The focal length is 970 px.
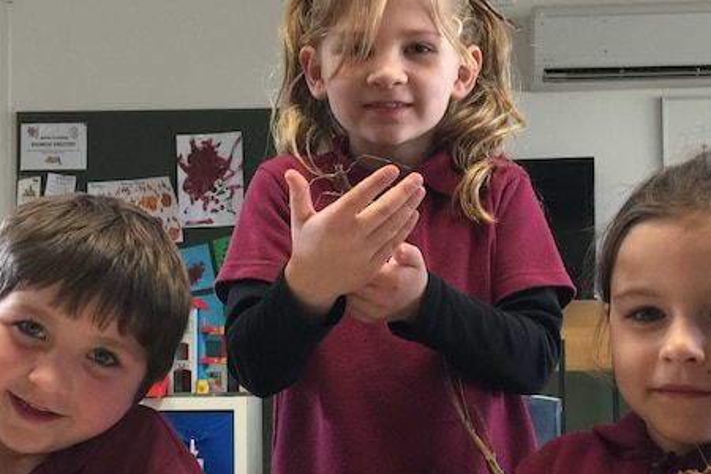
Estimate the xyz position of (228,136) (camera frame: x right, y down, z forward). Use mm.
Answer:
(-517, -405, 4027)

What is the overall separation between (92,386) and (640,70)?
11.1 feet

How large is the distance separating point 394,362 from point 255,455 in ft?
8.94

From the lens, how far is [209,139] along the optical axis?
4.03 m

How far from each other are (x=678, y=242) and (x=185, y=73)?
138 inches

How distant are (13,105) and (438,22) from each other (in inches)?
137

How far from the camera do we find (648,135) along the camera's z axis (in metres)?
3.93

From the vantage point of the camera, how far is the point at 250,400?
11.1ft

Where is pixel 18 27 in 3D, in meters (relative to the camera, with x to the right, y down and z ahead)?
(-1.40, -0.86, 4.17)

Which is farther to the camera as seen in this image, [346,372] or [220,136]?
[220,136]

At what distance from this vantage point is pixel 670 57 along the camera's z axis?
3795 millimetres

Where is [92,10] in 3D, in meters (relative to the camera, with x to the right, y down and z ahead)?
(-1.09, -0.94, 4.16)

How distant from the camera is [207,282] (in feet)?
13.1

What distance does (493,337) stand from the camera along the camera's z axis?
907 millimetres

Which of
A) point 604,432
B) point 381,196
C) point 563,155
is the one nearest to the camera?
point 381,196

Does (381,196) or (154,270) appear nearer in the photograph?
(381,196)

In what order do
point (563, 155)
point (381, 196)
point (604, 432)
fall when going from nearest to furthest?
point (381, 196) < point (604, 432) < point (563, 155)

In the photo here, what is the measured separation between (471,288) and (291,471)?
27 centimetres

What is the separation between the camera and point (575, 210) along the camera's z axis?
384 centimetres

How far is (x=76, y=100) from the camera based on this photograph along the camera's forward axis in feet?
13.5

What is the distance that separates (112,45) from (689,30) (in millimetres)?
2326

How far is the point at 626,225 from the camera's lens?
897mm

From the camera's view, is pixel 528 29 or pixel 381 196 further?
pixel 528 29
